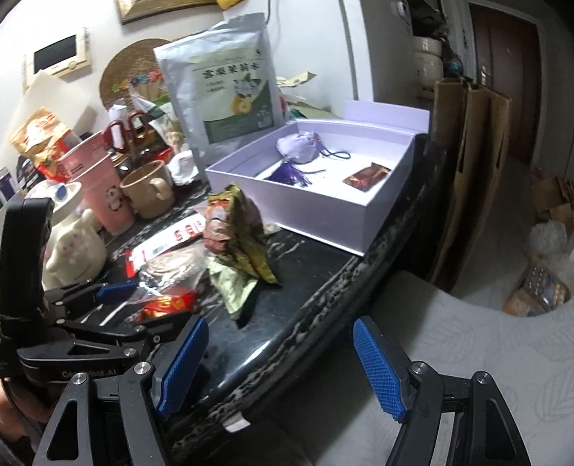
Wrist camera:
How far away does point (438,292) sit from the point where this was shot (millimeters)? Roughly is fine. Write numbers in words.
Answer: Four hundred fifty-nine millimetres
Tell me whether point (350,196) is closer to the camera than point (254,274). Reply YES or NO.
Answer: NO
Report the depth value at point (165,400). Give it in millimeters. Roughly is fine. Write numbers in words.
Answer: Fifty-seven millimetres
